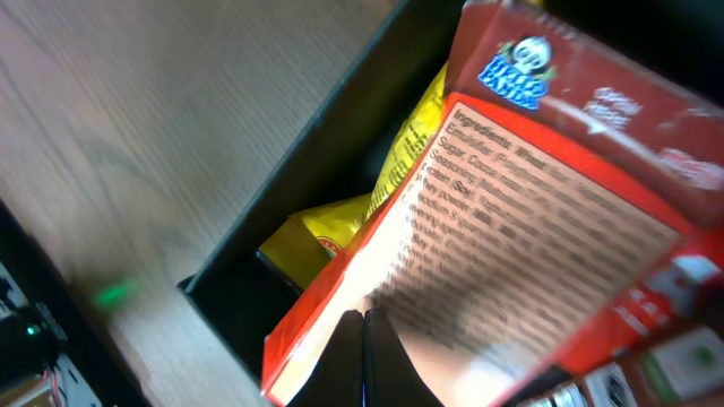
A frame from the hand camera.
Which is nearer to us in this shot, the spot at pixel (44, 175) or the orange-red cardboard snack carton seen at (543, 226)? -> orange-red cardboard snack carton seen at (543, 226)
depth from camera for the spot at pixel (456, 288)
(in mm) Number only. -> 99
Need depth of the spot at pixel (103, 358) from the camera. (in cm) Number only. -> 35.1
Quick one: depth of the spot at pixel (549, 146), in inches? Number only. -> 3.4
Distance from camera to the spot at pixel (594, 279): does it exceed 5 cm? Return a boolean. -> True
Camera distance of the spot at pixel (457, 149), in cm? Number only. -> 9.1
